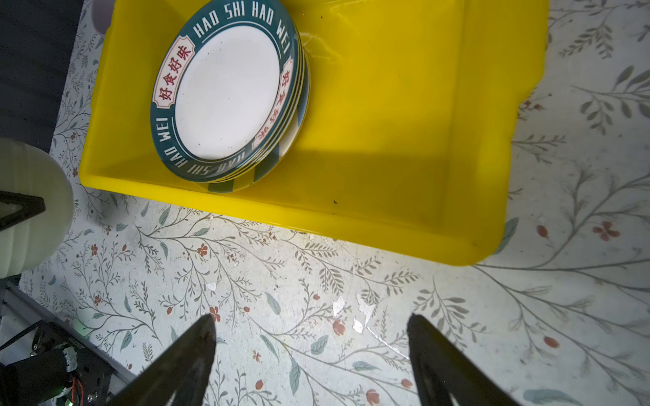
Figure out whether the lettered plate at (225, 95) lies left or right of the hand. Left, no doubt.
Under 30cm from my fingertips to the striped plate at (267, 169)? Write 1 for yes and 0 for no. 1
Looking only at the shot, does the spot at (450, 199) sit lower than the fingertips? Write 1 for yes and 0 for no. 0.
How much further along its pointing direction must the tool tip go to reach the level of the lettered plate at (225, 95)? Around 8.5in to go.
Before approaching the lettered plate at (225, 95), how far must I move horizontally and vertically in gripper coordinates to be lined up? It's 3.8in left and 2.7in up.
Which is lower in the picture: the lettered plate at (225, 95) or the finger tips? In the picture, the finger tips appear lower than the lettered plate at (225, 95).
